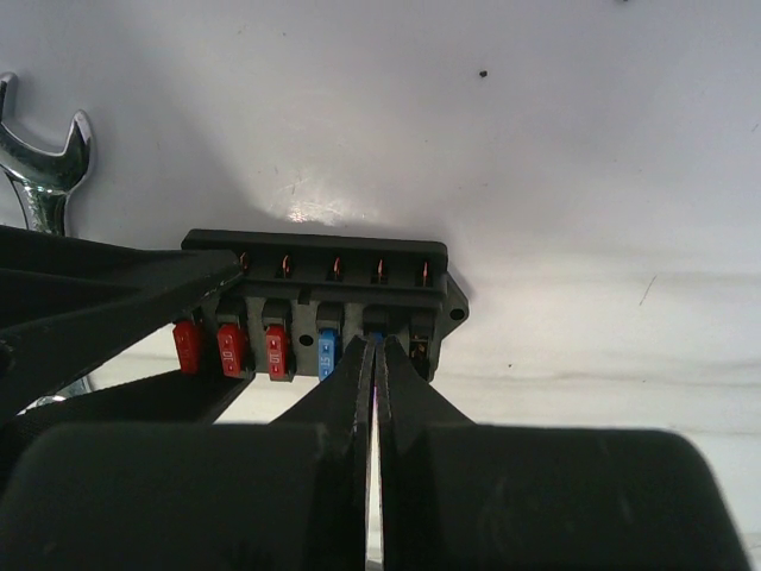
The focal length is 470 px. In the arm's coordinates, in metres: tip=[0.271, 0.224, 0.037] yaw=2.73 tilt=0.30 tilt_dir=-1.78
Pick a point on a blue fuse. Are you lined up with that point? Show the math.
Blue fuse: pixel (327, 351)
Where the gripper would land: (368, 329)
Offset right in the picture ≈ -0.012 m
Offset up in the picture ≈ -0.004 m
Picture right, in the arm's axes = (cos(yaw), sin(yaw)) = (cos(2.73), sin(2.73)) = (-0.916, 0.400)
Picture up, in the arm's axes = (-sin(yaw), cos(yaw)) = (-0.400, -0.916)
Move = offset right × picture right + offset up × picture up = -0.012 × (-0.916, 0.400) + (-0.004) × (-0.400, -0.916) = (0.013, -0.001) m
Goal = tip + move = (0.271, 0.224) + (0.013, -0.001) = (0.284, 0.223) m
Distance to move = √(0.013² + (-0.001)²) = 0.013 m
Lined up (within 0.02 m)? 0.013 < 0.02, so yes
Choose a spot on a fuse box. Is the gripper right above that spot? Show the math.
Fuse box: pixel (314, 256)
Where the gripper would land: (368, 329)
Offset right in the picture ≈ -0.020 m
Offset up in the picture ≈ 0.018 m
Picture right, in the arm's axes = (cos(yaw), sin(yaw)) = (cos(2.73), sin(2.73)) = (-0.916, 0.400)
Picture up, in the arm's axes = (-sin(yaw), cos(yaw)) = (-0.400, -0.916)
Move = offset right × picture right + offset up × picture up = -0.020 × (-0.916, 0.400) + 0.018 × (-0.400, -0.916) = (0.011, -0.024) m
Goal = tip + move = (0.271, 0.224) + (0.011, -0.024) = (0.282, 0.200) m
Distance to move = √(0.011² + (-0.024)²) = 0.026 m
Lined up (within 0.02 m)? 0.026 ≥ 0.02, so no
